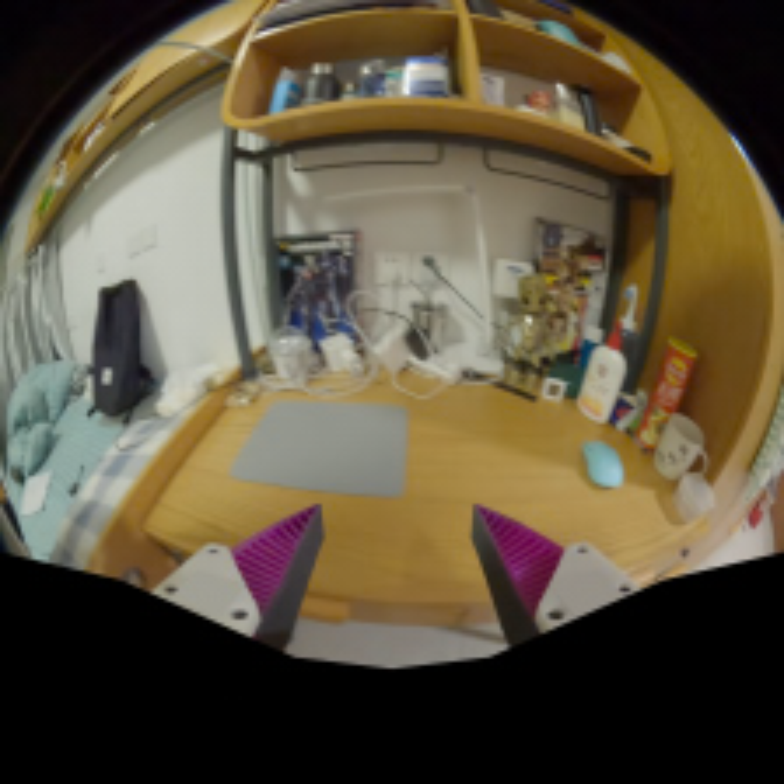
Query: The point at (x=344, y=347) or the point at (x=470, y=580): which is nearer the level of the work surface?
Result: The point at (x=470, y=580)
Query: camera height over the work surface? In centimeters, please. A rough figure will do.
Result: 32 cm
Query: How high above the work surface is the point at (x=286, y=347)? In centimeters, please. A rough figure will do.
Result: 8 cm
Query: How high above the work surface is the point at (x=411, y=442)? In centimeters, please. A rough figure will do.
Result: 0 cm
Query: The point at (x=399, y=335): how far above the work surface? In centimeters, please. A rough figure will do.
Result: 9 cm
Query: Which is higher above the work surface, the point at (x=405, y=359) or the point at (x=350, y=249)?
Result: The point at (x=350, y=249)
